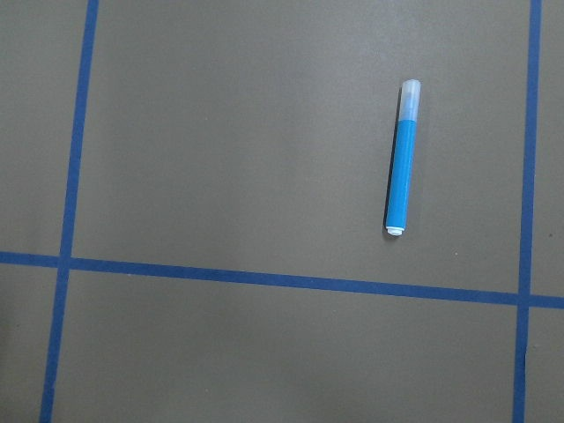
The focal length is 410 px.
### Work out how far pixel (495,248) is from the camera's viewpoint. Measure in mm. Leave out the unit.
348

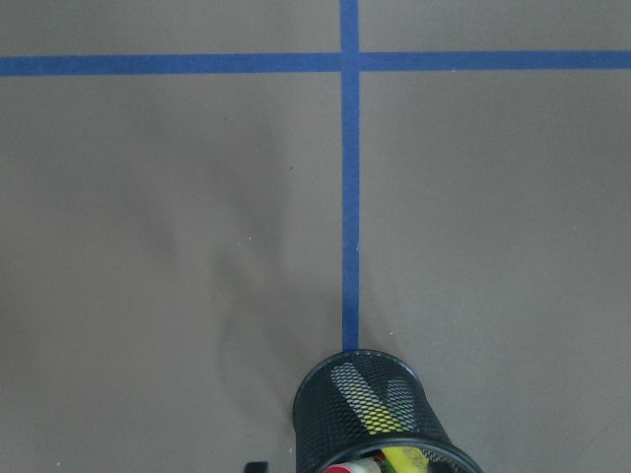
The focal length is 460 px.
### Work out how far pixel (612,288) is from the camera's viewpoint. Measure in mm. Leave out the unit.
278

